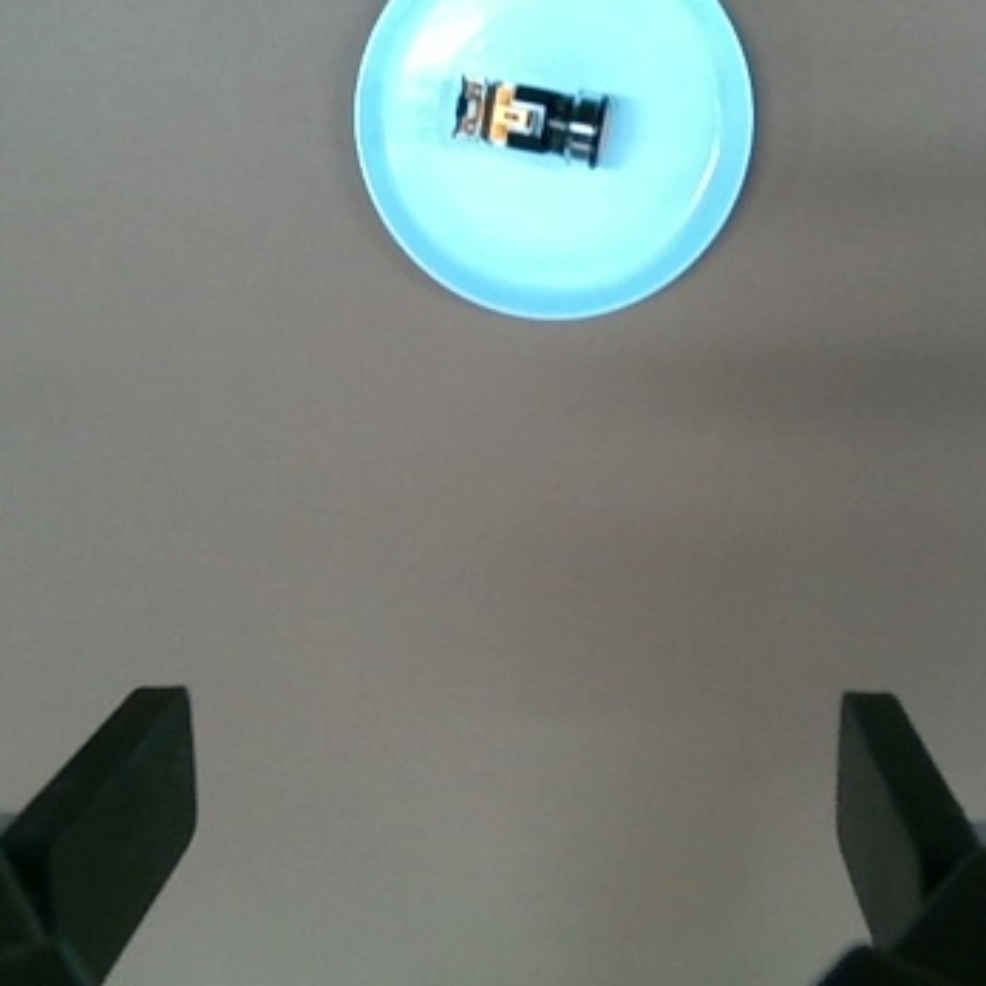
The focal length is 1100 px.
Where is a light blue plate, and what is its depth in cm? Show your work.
Location: (559, 1)
Endpoints: (358, 117), (752, 117)
Apparent span = 752 - 358 = 394 px
Actual span ≈ 18.4 cm
Distance from the camera = focal length × actual span / apparent span = 1100 × 18.4 / 394 = 51.4 cm
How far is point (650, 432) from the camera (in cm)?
56.5
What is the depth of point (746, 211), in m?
0.540
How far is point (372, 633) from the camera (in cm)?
59.0
